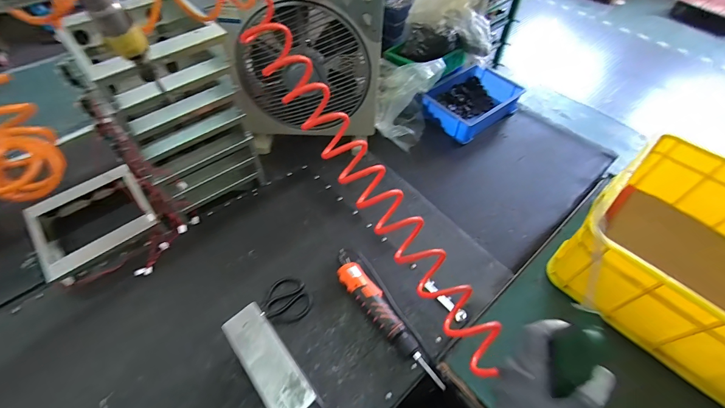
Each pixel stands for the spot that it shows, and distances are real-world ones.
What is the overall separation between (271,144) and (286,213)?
23.7 cm

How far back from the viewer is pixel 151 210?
0.807 m

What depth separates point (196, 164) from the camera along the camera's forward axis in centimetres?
73.8

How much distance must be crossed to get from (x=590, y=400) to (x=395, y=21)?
1.167 metres

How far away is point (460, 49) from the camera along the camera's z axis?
1025mm

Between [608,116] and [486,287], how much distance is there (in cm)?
212.9

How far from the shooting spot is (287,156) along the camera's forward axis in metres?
0.993

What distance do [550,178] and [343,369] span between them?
30.13 inches

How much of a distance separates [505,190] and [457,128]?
0.236 metres

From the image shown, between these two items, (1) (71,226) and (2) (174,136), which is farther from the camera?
(1) (71,226)

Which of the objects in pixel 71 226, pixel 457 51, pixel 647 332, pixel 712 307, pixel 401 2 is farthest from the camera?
pixel 401 2

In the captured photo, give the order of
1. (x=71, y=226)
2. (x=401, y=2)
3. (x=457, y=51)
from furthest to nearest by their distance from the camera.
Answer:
(x=401, y=2), (x=457, y=51), (x=71, y=226)

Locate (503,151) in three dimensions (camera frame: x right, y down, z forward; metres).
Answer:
(0.435, -0.161, 1.045)

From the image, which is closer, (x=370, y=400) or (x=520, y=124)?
(x=370, y=400)

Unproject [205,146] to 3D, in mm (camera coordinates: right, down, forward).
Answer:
(-341, -125, 736)

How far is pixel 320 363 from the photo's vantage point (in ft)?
2.143

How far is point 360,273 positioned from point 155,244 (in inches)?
19.15

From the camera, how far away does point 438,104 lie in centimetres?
103.9

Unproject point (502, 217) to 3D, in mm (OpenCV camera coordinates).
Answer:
(368, 34, 887)

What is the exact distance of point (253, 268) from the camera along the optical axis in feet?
2.516

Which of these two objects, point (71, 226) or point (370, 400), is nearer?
point (370, 400)

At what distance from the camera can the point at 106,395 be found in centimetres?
60.9

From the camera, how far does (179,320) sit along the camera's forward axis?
68.0 cm
